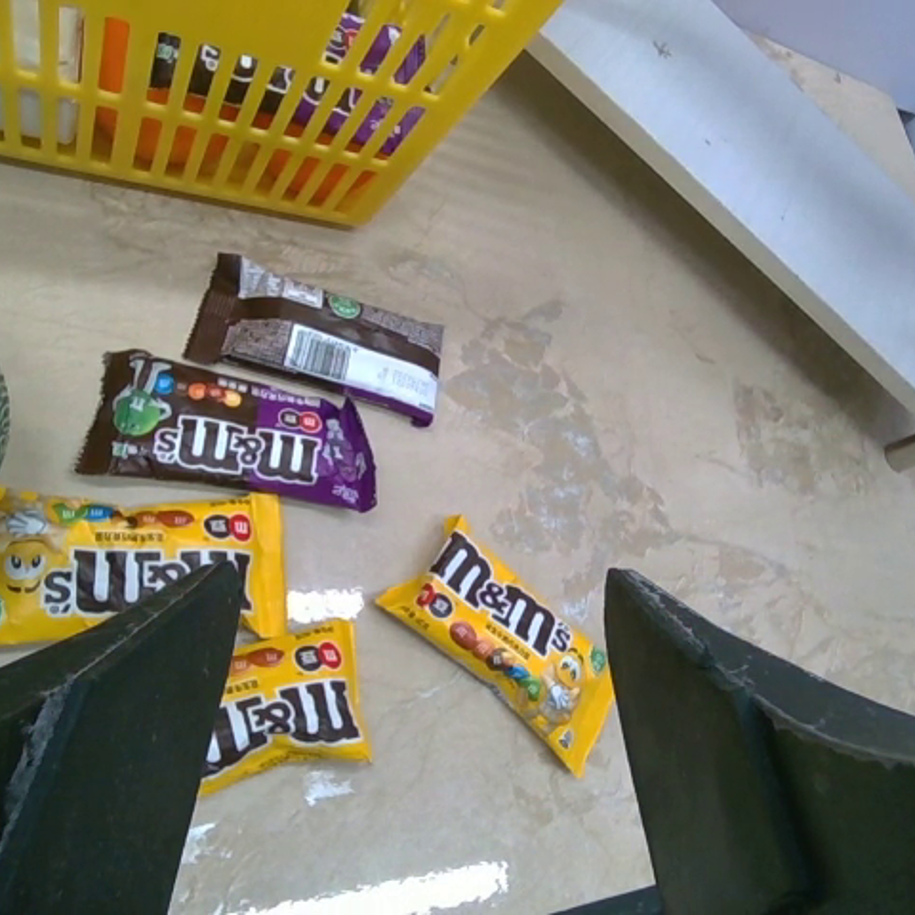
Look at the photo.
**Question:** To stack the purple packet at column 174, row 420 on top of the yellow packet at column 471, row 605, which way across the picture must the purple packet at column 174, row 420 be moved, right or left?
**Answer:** Right

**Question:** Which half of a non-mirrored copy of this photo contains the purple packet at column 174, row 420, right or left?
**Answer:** Left

